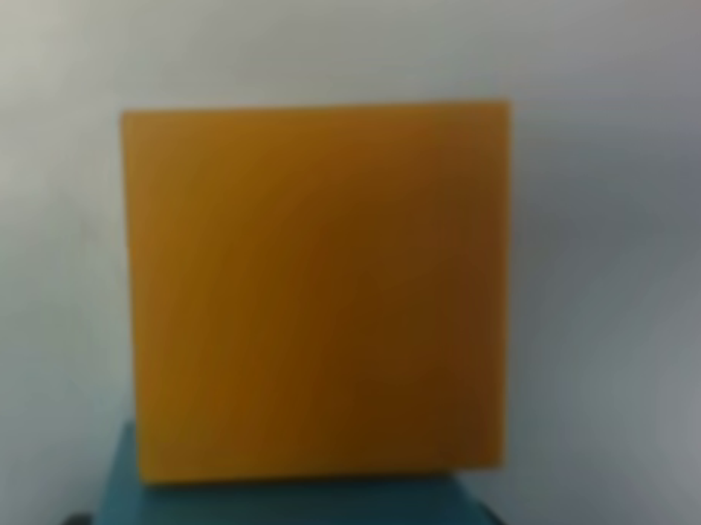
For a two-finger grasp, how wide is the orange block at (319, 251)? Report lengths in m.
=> 0.042 m.
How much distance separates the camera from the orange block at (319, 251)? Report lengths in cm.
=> 10.0 cm.
